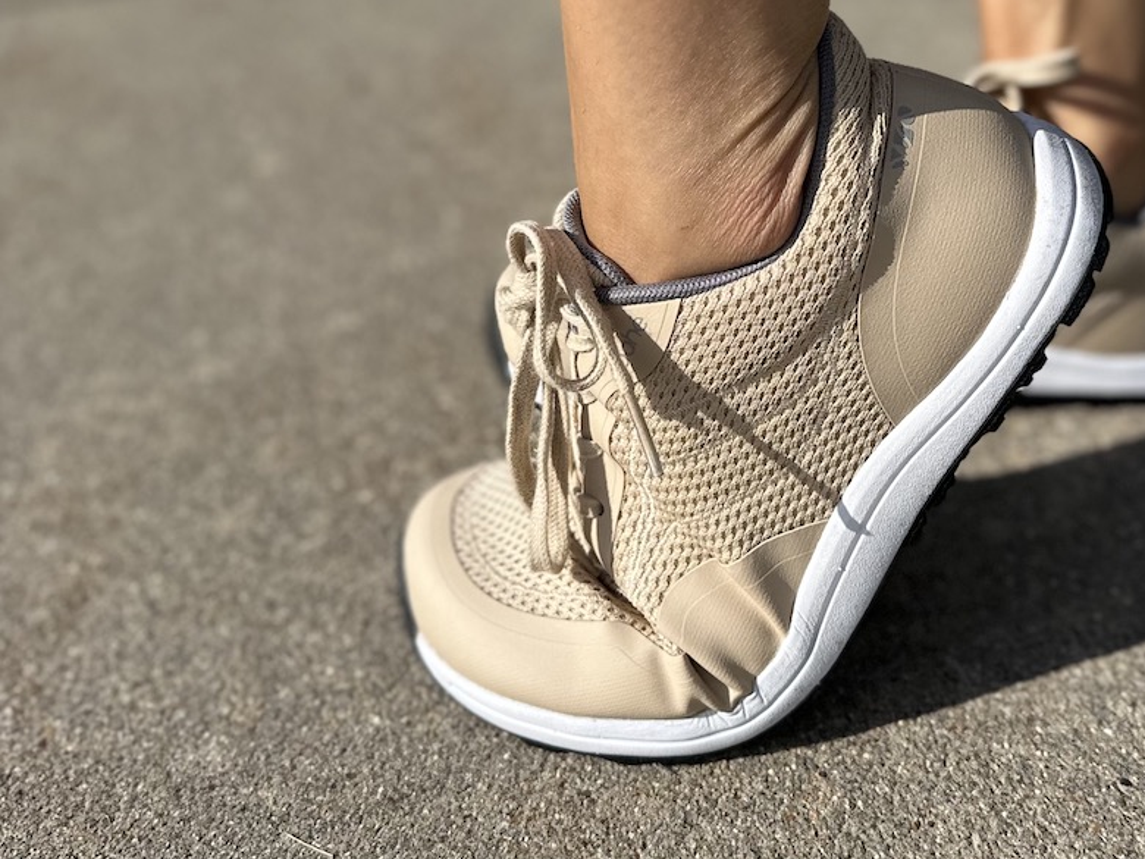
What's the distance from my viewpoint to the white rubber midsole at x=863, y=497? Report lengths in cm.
53.5 cm
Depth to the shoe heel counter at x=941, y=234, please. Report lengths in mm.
531 mm
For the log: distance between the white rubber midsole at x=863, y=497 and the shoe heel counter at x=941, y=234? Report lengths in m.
0.066 m
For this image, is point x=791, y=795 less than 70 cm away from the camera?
Yep
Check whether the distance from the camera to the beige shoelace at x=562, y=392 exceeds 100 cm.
Nope
